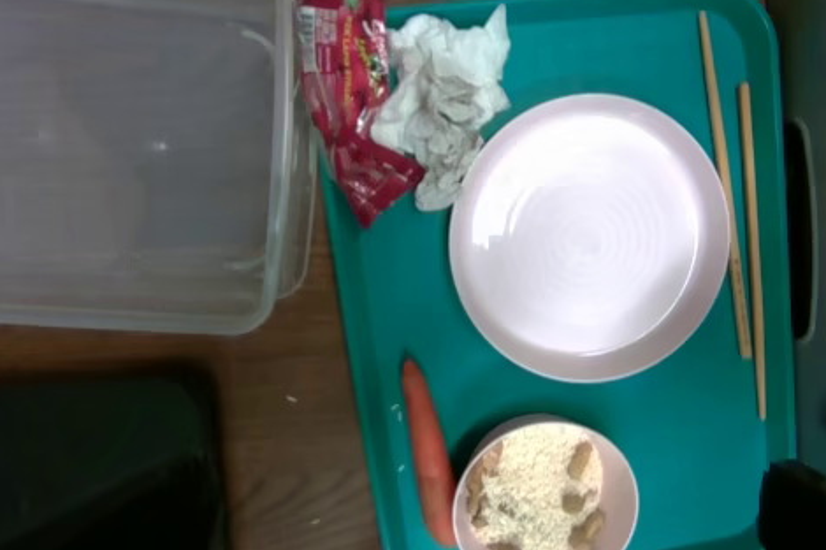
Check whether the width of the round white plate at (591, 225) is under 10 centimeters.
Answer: no
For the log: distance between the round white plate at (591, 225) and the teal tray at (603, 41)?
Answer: They're about 12.1 centimeters apart.
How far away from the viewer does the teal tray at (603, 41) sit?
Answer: Somewhere near 37.3 centimeters.
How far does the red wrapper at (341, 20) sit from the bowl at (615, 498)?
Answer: About 34.7 centimeters apart.
